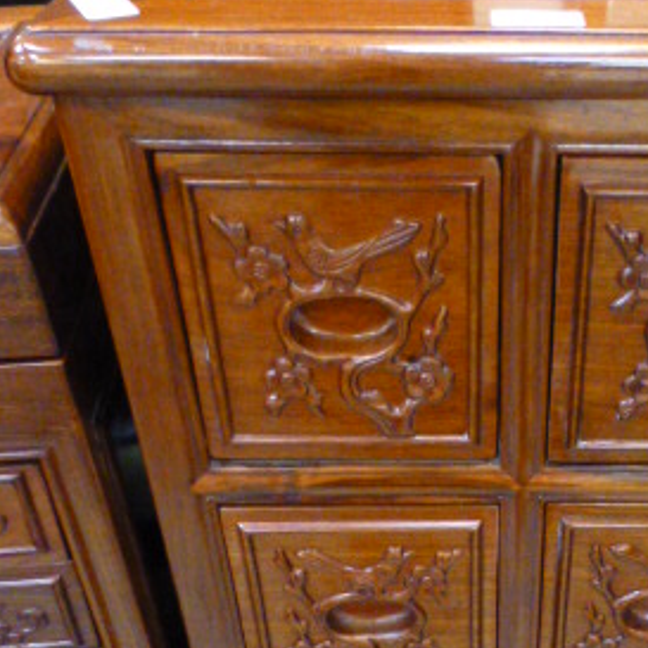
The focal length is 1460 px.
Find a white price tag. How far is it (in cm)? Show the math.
Position in the image: (537, 20)
Edge pixels: (490, 17), (585, 22)
Apparent span = √((585 − 490)² + (22 − 17)²) = 95 px
Real span ≈ 5.5 cm
Distance = focal length × real span ÷ apparent span = 1460 × 5.5 ÷ 95 = 84.5 cm
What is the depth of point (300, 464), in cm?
98.5
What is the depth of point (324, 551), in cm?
103.7
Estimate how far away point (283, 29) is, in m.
0.819
